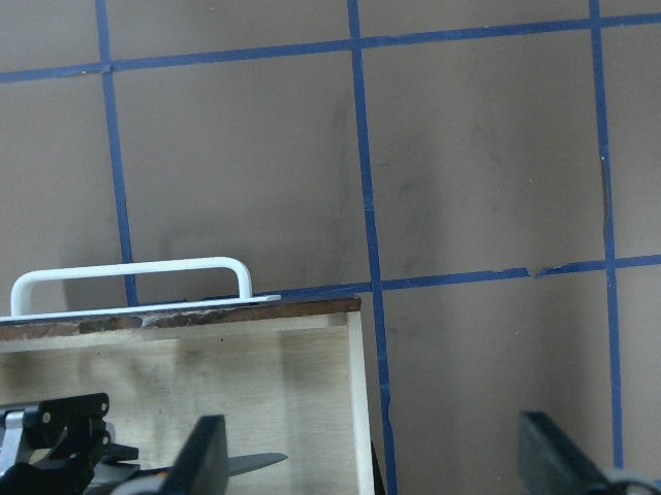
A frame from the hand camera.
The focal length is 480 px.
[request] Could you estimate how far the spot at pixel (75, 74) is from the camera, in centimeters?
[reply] 46.3 cm
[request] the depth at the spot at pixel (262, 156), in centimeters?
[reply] 47.2 cm
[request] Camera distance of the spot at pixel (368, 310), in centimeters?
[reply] 48.3 cm
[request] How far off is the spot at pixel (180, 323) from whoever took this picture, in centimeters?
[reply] 30.3 cm
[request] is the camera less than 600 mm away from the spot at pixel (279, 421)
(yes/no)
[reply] Yes
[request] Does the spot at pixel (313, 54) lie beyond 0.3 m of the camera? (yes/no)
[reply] Yes
